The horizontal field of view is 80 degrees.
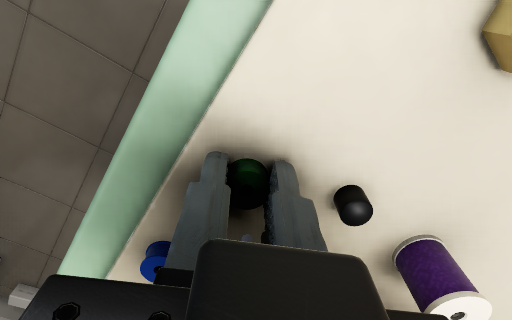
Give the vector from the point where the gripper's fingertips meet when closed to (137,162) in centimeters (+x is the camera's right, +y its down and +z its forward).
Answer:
(-6.0, -0.9, 1.0)

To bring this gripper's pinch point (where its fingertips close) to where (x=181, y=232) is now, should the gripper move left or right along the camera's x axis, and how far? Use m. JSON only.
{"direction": "left", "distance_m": 0.019}

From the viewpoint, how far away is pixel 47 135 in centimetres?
102.4

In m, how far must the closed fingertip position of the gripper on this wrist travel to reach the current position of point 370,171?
0.065

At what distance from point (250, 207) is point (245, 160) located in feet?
0.078

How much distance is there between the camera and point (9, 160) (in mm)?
1067

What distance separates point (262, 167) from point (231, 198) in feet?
0.072

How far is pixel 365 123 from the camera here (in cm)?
14.6

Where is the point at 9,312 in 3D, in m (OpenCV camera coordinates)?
(-1.108, 0.686, 1.378)

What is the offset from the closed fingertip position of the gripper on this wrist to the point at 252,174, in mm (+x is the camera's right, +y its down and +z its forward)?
(3, -3, -13)

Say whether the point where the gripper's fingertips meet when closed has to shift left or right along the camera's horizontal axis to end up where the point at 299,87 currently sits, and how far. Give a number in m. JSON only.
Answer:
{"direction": "right", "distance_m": 0.024}

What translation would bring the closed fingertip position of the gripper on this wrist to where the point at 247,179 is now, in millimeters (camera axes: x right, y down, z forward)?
(1, -1, -12)

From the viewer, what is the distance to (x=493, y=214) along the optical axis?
176mm

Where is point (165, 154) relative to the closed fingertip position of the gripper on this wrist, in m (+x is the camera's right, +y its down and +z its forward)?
(-0.044, -0.013, 0.008)

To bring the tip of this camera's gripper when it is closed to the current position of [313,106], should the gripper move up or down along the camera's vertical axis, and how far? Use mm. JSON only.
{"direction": "up", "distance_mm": 35}

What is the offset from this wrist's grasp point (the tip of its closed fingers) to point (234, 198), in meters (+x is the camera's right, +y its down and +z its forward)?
(-0.006, 0.009, -0.007)

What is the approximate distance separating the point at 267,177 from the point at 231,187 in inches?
0.83

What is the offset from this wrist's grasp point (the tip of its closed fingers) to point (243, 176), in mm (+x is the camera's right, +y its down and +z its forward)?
(-1, -2, -13)

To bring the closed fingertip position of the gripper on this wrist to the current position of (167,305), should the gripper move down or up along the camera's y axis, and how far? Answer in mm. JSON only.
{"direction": "down", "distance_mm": 21}

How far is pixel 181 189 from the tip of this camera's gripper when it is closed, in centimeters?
3.6
